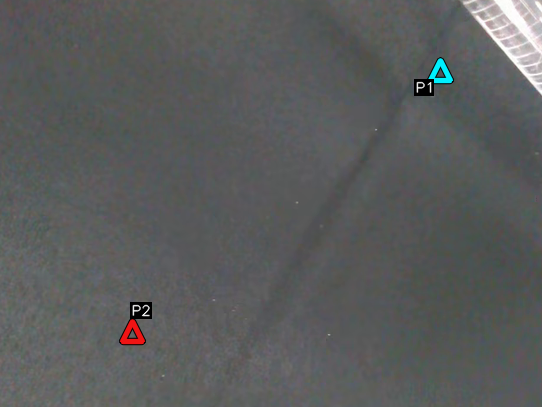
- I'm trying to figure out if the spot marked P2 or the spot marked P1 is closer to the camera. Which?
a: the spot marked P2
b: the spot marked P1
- a
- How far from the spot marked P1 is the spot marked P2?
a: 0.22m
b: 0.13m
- a
